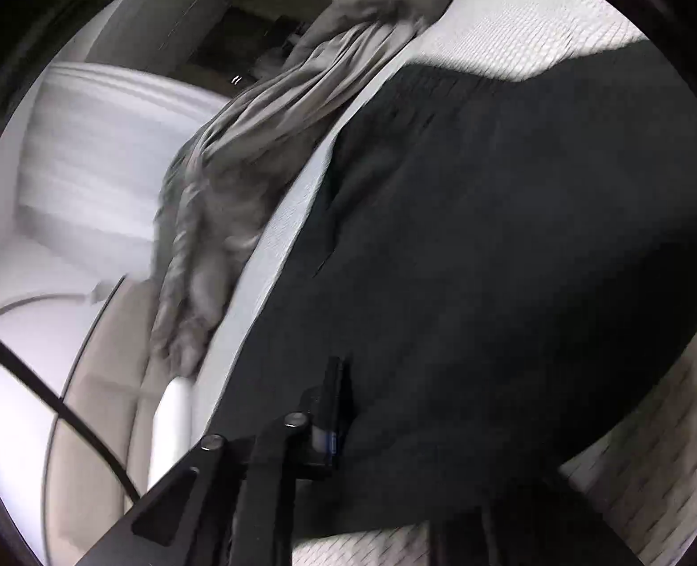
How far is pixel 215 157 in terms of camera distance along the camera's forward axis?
54.9cm

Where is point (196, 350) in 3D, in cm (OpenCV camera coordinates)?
(-50.6, 21.6, 79.3)

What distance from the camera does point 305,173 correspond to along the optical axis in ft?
1.983

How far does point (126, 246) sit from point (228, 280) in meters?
1.540

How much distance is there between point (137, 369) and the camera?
3.764ft

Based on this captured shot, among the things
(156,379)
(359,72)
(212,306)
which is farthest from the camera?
(156,379)

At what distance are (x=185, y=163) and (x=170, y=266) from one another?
277 millimetres

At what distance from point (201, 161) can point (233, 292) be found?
392mm

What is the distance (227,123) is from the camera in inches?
20.50

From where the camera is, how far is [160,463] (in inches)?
23.81

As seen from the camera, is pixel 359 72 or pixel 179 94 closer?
pixel 359 72

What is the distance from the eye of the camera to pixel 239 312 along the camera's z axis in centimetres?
60.1

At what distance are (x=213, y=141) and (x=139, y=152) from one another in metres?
1.550

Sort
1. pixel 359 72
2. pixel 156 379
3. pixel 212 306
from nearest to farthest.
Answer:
pixel 359 72, pixel 212 306, pixel 156 379

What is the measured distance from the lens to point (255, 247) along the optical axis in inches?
28.99

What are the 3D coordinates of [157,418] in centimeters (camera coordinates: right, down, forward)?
(-78.7, 53.7, 81.6)

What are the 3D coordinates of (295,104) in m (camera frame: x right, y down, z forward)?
(-0.126, -0.424, 0.542)

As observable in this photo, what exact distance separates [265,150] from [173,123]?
142.5 centimetres

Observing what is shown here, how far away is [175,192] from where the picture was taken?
2.007 ft

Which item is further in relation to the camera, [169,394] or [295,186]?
[169,394]

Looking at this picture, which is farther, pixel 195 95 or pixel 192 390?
pixel 195 95

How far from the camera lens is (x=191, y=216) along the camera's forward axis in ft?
1.949

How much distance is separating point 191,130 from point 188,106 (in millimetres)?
184
